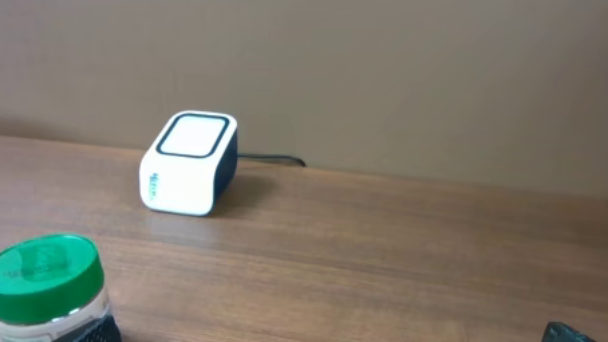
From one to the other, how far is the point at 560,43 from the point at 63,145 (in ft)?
2.38

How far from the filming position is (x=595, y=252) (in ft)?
1.51

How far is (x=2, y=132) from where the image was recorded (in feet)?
2.44

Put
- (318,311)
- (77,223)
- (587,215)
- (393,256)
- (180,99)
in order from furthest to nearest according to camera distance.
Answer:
(180,99), (587,215), (77,223), (393,256), (318,311)

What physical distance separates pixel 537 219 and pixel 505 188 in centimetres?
8.2

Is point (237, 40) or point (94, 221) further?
point (237, 40)

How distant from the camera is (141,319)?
0.36 m

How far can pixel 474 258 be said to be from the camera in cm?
44.6

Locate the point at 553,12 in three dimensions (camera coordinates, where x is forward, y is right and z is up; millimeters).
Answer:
(504, 299, 189)

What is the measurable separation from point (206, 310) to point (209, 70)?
0.37 m

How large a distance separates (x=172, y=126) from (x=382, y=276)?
31.6cm

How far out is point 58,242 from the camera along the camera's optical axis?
304 millimetres

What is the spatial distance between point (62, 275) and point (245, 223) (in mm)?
241

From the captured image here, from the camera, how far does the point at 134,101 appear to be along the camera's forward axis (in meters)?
0.67

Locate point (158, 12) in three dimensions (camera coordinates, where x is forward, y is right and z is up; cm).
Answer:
(60.4, -19.5, 21.4)

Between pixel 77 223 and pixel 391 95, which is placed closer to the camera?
pixel 77 223

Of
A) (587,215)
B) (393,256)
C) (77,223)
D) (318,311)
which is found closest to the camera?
(318,311)

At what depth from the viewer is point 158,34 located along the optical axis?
617 mm

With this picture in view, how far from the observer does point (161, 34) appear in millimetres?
616

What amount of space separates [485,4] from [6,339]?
56.0 cm

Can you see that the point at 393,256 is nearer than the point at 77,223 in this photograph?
Yes

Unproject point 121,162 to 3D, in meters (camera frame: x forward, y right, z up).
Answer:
(0.647, -0.264, 0.011)

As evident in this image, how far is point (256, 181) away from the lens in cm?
60.1
